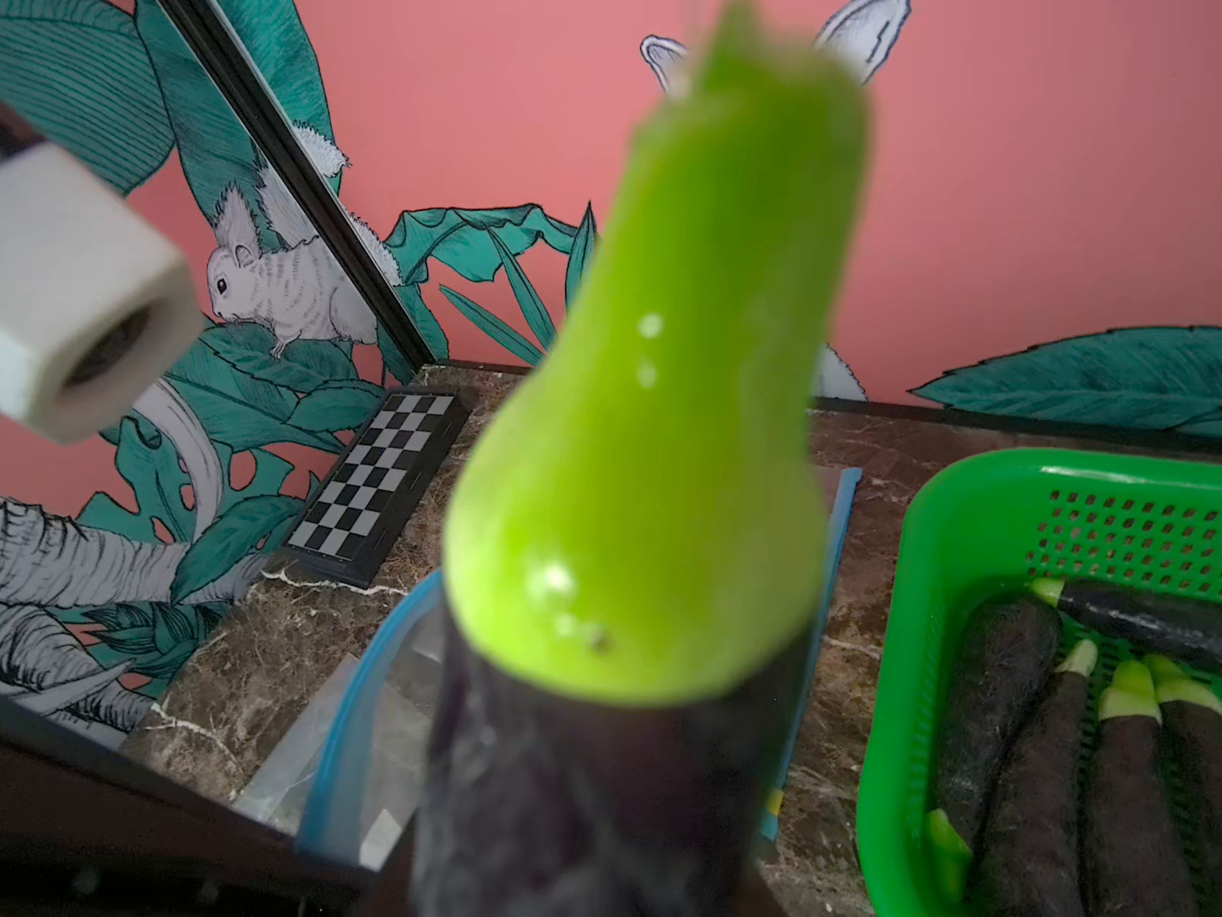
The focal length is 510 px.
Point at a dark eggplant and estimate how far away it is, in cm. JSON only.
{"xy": [1014, 632], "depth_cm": 28.9}
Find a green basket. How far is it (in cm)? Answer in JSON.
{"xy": [1019, 513], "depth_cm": 29.8}
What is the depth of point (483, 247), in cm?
58.9
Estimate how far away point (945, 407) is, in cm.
45.5
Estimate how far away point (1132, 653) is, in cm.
28.4
